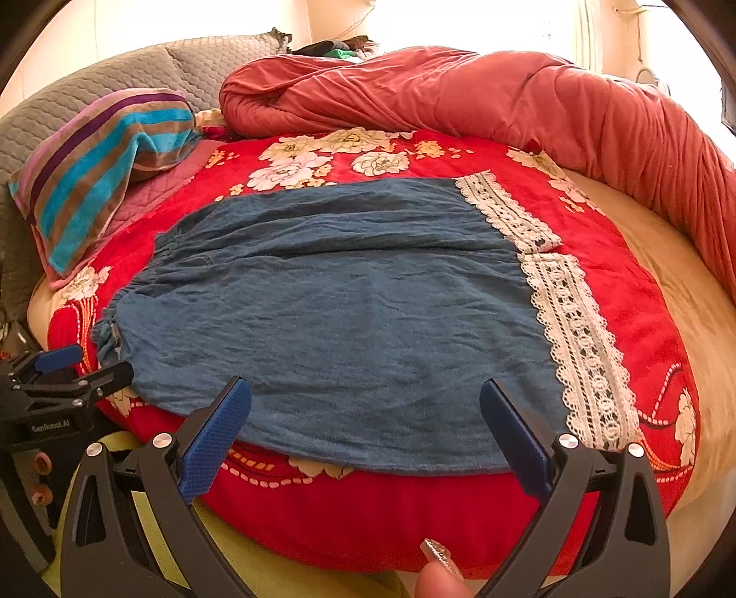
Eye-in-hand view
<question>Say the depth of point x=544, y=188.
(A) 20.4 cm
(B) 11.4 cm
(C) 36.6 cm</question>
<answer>C</answer>
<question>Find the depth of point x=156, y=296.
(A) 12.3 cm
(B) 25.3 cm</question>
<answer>B</answer>
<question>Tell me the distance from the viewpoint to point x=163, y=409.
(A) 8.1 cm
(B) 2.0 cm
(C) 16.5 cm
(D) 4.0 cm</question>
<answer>C</answer>
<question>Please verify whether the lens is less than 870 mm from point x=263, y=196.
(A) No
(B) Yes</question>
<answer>B</answer>
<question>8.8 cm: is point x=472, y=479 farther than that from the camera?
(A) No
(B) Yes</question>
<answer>B</answer>
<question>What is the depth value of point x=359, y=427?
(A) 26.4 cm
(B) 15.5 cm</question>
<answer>B</answer>
